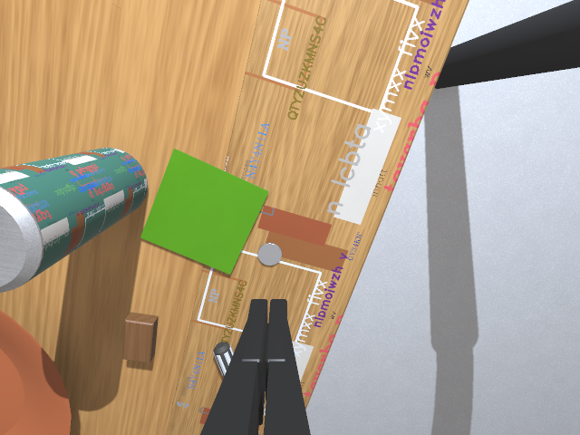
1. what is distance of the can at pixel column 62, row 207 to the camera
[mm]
168
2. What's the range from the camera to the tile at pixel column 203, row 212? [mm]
281
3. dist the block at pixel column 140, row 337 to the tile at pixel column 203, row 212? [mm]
124
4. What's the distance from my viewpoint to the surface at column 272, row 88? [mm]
259
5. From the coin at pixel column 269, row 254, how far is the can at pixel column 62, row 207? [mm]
161
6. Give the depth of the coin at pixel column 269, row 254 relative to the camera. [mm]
295
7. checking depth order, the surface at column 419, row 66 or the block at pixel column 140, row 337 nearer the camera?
surface at column 419, row 66
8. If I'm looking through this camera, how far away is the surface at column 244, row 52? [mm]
250
